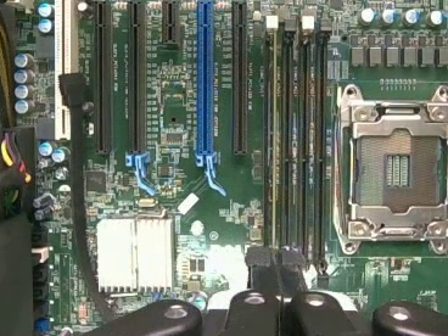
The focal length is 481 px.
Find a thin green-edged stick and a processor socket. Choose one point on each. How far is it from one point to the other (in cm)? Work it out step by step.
Thin green-edged stick: at (275, 135), depth ≈ 29.2 cm
Processor socket: at (397, 172), depth ≈ 29.4 cm
Offset across the image ≈ 7.8 cm
Depth offset = 29.4 − 29.2 = 0.2 cm
Total distance = √(offset across the image² + depth offset²) = √(7.8² + 0.2²) = 7.8 cm
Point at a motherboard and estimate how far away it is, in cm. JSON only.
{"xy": [173, 111], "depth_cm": 29.4}
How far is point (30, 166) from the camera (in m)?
0.28
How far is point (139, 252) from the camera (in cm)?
28.6
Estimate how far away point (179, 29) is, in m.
0.29
